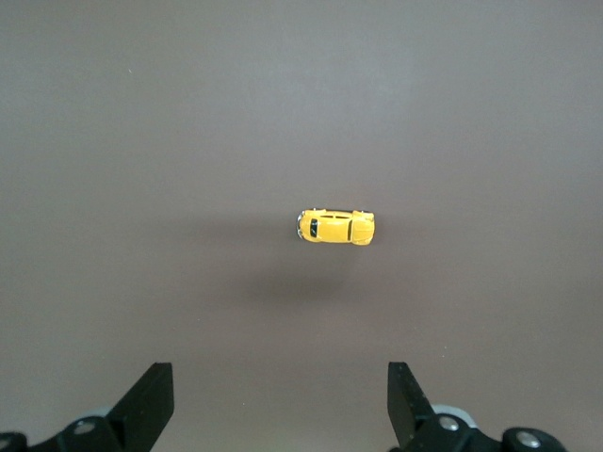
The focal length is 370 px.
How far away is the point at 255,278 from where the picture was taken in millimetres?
556

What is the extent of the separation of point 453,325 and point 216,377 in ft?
1.277

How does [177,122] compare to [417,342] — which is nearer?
[177,122]

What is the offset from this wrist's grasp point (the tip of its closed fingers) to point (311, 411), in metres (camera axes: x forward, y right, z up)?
(0.442, 0.022, -0.240)

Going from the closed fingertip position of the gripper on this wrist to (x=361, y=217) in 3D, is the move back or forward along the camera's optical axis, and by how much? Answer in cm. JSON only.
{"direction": "forward", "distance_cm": 34.9}

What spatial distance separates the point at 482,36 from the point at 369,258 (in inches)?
13.18

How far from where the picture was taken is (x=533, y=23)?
0.471m

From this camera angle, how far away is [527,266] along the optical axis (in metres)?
0.545

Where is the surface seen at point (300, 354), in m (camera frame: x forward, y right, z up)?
(0.583, -0.007, -0.199)

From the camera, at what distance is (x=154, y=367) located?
0.184 metres

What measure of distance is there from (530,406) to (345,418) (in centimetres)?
30.7

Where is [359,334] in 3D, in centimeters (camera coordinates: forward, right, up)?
(57.4, 8.7, -16.5)

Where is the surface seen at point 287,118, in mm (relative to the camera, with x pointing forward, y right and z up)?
(503, -23, 154)

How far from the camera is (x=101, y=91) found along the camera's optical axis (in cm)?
49.9

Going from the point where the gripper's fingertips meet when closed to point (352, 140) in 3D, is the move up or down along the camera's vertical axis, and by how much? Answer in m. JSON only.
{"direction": "up", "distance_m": 0.187}

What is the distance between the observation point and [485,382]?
0.589m

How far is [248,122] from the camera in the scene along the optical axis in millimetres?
505

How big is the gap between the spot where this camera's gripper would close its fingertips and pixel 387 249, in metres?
0.403

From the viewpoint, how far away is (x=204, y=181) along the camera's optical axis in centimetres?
52.4

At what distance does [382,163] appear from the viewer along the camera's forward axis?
515mm

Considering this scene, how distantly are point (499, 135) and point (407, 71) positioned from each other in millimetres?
157

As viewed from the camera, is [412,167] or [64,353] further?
[64,353]

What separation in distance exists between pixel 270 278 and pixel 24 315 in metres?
0.401

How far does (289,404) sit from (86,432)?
55.6cm
